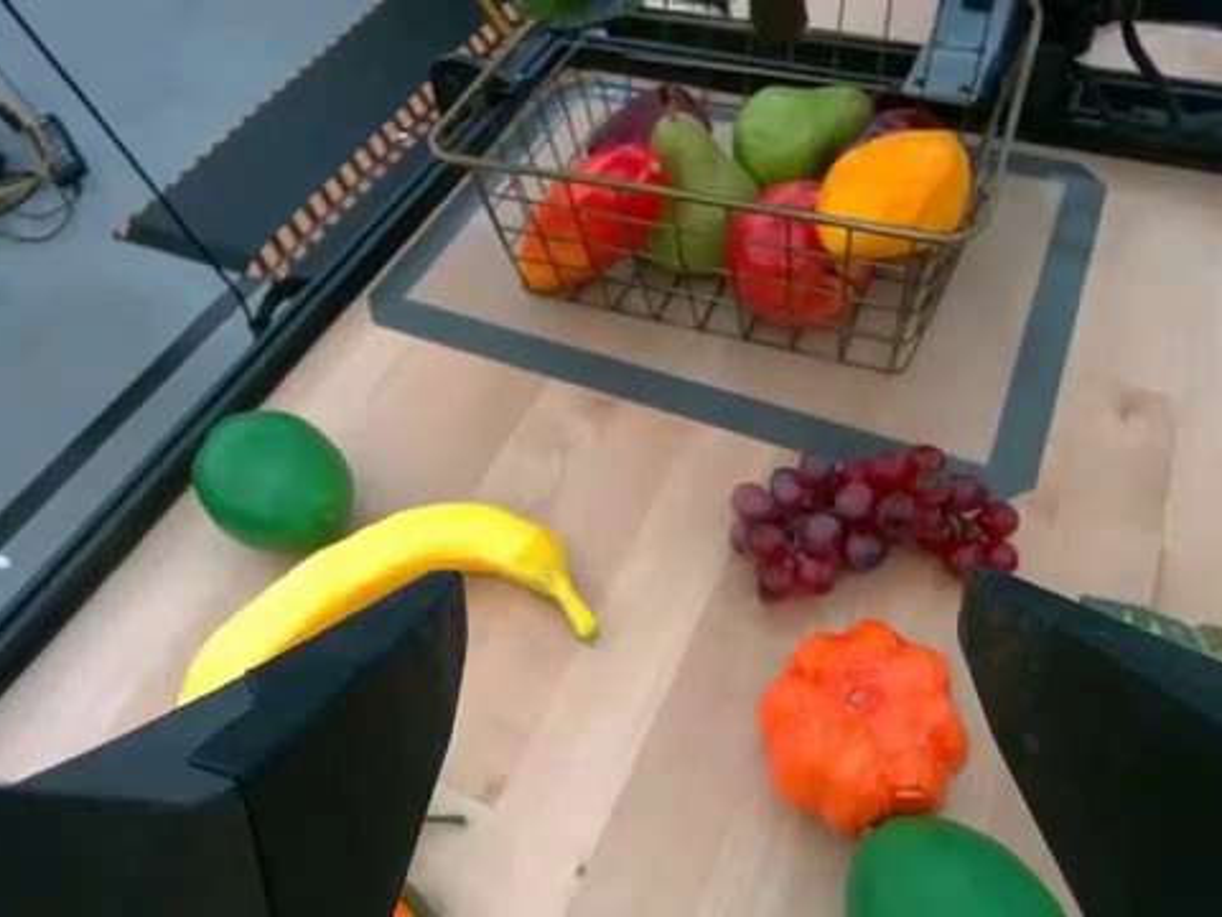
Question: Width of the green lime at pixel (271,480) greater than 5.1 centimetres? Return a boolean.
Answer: true

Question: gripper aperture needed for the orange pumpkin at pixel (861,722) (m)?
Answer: around 0.069 metres

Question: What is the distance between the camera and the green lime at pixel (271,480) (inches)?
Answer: around 15.4 inches

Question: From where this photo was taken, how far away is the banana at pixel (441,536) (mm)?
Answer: around 393 millimetres

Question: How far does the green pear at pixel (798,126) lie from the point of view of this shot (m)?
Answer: around 0.492 metres

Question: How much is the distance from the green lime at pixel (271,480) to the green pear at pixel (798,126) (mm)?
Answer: around 357 millimetres

